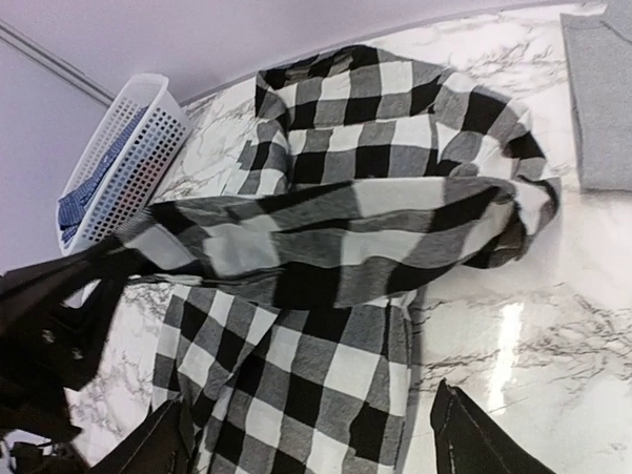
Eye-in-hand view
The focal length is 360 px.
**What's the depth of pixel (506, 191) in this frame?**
~180 mm

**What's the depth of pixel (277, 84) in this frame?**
~476 mm

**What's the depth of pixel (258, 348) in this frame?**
~351 mm

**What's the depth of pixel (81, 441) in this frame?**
~483 mm

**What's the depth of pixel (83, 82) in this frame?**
~670 mm

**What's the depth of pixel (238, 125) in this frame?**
~529 mm

